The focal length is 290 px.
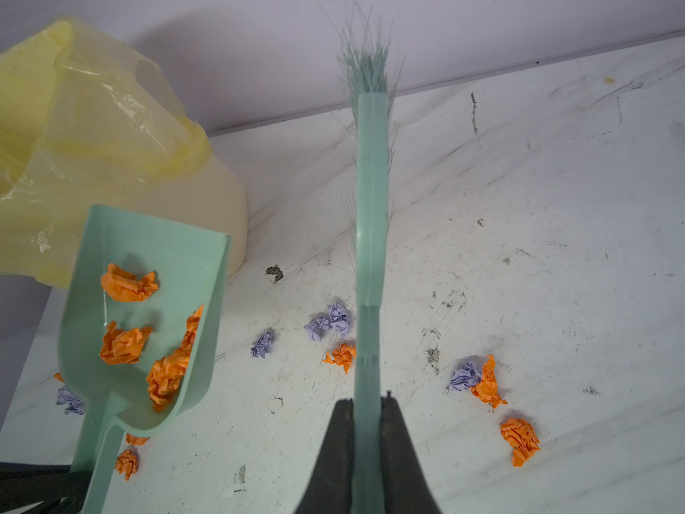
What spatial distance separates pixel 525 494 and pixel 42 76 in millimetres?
663

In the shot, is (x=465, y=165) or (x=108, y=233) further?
(x=465, y=165)

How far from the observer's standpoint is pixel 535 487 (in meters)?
0.274

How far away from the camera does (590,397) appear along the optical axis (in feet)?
0.906

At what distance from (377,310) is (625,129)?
442 mm

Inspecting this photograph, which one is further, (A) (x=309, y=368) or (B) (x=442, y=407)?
(A) (x=309, y=368)

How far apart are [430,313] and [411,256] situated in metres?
0.074

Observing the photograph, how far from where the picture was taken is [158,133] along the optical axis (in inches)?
12.41

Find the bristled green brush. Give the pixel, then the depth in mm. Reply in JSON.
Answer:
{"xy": [371, 200], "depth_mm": 92}

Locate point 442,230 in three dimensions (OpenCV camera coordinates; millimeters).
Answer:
(134, -33, 377)

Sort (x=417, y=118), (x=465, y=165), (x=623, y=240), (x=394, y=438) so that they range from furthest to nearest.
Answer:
1. (x=417, y=118)
2. (x=465, y=165)
3. (x=623, y=240)
4. (x=394, y=438)

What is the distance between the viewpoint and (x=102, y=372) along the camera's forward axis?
0.241m

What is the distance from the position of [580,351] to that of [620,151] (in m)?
0.235

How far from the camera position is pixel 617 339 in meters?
0.280

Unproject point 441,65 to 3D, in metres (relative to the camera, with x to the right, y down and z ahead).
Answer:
(0.159, -0.285, 0.441)

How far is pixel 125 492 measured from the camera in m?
0.435

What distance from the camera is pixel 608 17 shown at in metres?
0.352

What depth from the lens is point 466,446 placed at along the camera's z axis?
11.93 inches
